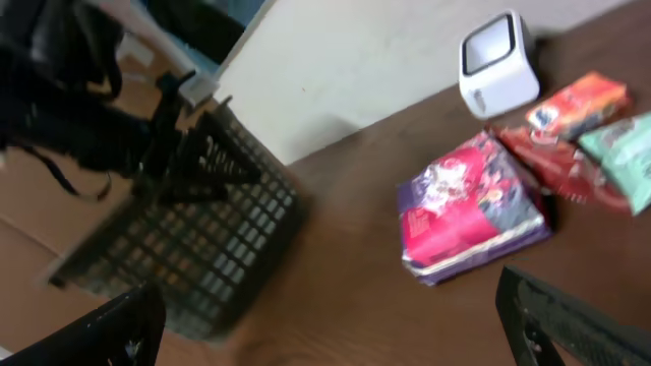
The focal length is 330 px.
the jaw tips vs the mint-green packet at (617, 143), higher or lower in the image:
Lower.
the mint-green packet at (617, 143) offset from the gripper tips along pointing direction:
173 millimeters.
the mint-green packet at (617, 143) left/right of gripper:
Right.
